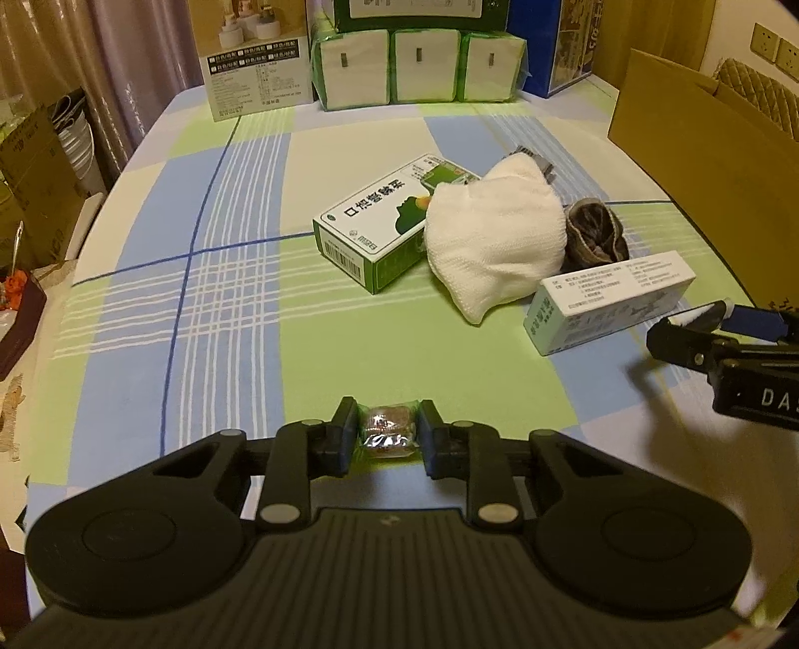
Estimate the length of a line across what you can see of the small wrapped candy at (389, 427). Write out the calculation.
Actual span ≈ 2.1 cm
Endpoints: (389, 405), (389, 459)
Span in the image = 459 − 405 = 54 px
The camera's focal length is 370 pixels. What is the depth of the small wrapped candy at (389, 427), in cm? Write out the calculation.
Depth = focal length × actual span ÷ span in the image = 370 × 2.1 ÷ 54 = 14.4 cm
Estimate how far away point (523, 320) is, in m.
0.214
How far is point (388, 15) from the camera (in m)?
0.304
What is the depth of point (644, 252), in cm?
25.3
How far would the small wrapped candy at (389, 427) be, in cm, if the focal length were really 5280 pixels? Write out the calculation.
Depth = focal length × actual span ÷ span in the image = 5280 × 2.1 ÷ 54 = 205.3 cm
